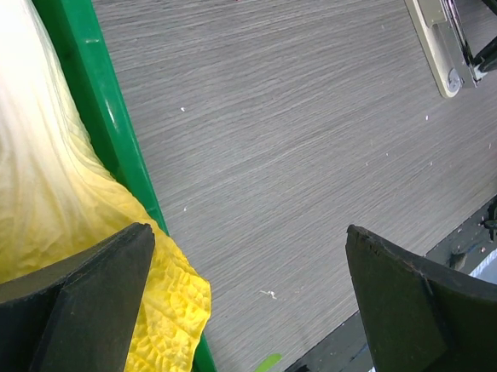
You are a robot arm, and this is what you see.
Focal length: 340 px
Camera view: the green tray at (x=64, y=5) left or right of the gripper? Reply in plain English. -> Should be left.
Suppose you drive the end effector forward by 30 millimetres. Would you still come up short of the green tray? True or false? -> True.
